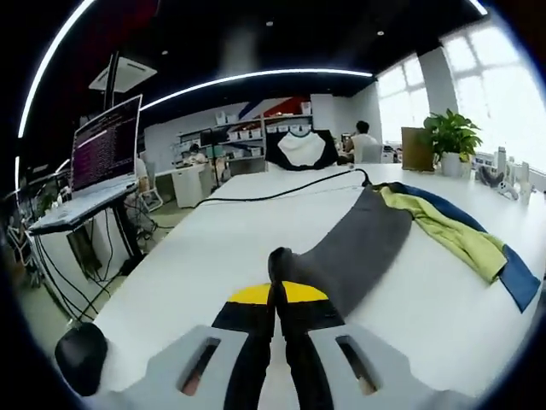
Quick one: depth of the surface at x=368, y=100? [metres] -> 3.852 metres
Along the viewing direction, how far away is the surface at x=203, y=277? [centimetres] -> 19.7 centimetres
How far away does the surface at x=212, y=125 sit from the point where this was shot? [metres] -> 4.972 metres
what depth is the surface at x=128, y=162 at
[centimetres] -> 31.8 centimetres
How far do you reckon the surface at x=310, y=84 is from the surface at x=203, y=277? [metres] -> 5.380 metres
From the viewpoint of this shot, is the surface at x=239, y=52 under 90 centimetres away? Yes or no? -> no
